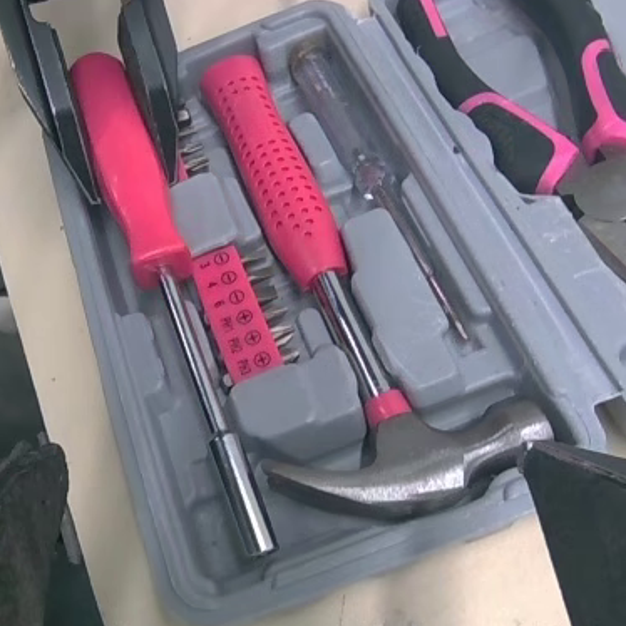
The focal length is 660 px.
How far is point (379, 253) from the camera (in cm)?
20.3
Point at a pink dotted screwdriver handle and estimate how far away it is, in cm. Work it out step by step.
Pixel: (290, 201)
Edge pixels: (245, 183), (303, 157)
Size in the image = sqrt((303 - 245)^2 + (183 - 157)^2) = 64 px
Actual size: about 2.1 cm
Distance from the camera = focal length * actual size / size in the image = 660 * 2.1 / 64 = 21.7 cm
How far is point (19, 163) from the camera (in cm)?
27.0
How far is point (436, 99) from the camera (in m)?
0.22
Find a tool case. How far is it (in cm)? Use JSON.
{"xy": [569, 342], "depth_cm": 18.1}
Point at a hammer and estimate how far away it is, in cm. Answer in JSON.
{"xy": [420, 469], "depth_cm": 17.5}
